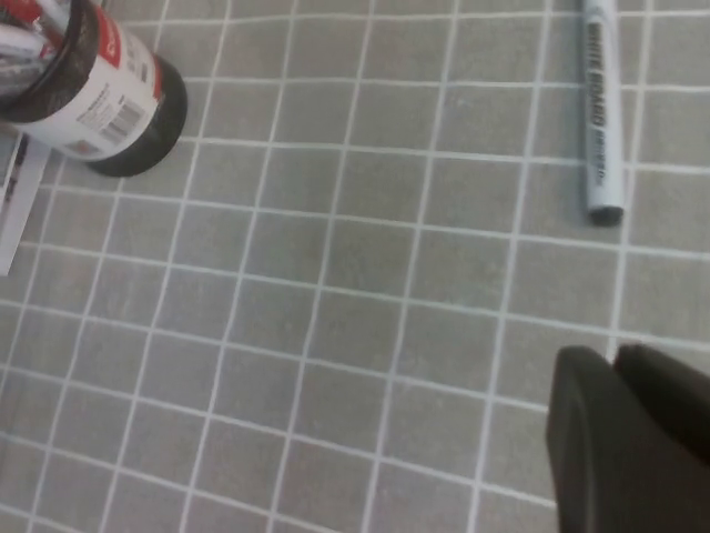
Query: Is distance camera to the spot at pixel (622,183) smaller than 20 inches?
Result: yes
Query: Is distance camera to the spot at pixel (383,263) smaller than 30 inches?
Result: yes
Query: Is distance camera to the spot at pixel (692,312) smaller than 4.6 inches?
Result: no
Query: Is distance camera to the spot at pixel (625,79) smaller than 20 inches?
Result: yes
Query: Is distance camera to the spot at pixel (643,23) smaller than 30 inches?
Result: yes
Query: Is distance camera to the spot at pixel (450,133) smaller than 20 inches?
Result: yes
